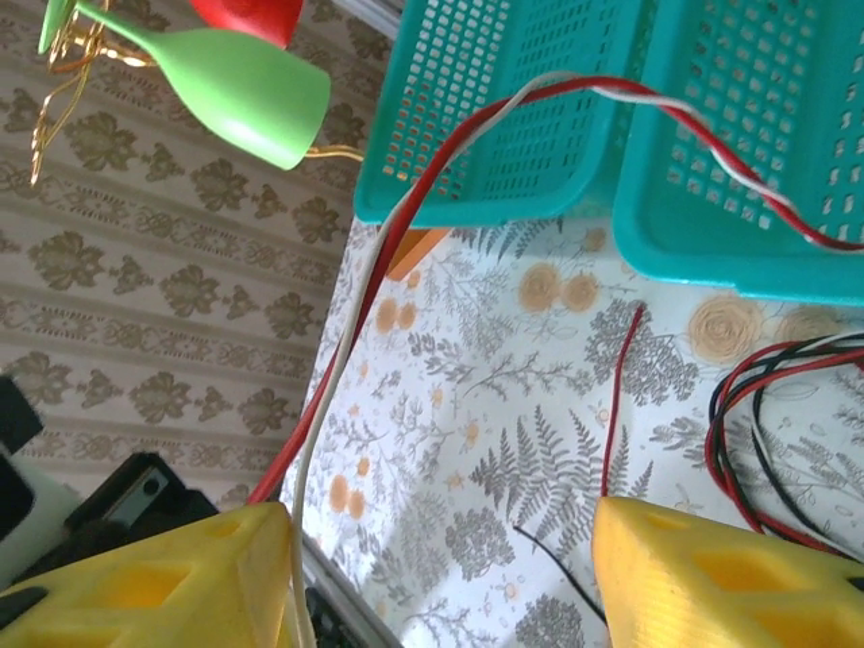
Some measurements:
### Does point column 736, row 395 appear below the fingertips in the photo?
no

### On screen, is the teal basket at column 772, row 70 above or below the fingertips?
above

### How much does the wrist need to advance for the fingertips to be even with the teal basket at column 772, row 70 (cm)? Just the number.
22.8

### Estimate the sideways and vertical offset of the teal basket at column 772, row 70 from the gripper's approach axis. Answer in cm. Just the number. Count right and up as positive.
(17.5, 7.6)

